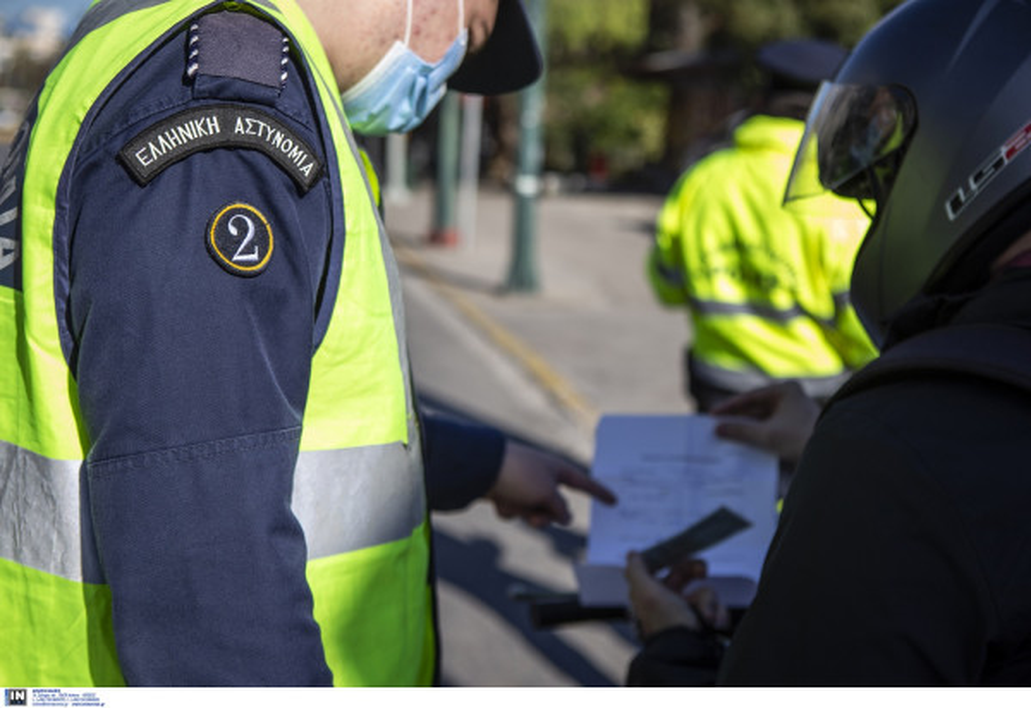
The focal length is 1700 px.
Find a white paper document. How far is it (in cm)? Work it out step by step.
Position in the image: (676, 500)
Endpoints: (591, 507), (775, 494)
Apparent size = √((775 - 591)² + (507 - 494)²) = 184 px
True size ≈ 19.2 cm
Depth = focal length × true size / apparent size = 1700 × 19.2 / 184 = 177.4 cm
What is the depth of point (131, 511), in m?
1.34
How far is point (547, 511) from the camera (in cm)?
188.0
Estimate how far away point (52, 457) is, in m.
1.40
